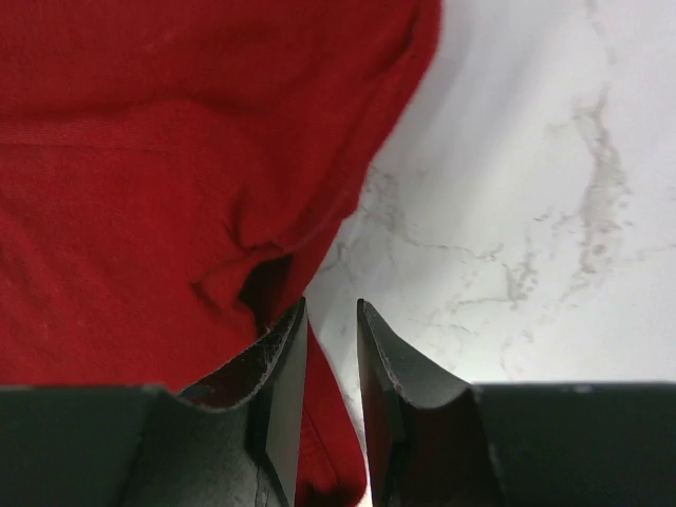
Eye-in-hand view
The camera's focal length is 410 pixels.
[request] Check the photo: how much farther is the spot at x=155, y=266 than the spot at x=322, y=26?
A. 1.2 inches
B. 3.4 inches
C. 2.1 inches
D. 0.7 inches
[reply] A. 1.2 inches
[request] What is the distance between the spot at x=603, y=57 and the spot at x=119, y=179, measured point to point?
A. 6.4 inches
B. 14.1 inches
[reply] A. 6.4 inches
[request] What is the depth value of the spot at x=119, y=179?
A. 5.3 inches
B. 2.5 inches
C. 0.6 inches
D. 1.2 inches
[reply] A. 5.3 inches
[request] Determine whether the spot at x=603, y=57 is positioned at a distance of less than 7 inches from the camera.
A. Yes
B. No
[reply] A. Yes
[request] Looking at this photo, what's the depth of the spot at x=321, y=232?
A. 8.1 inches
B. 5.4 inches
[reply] B. 5.4 inches
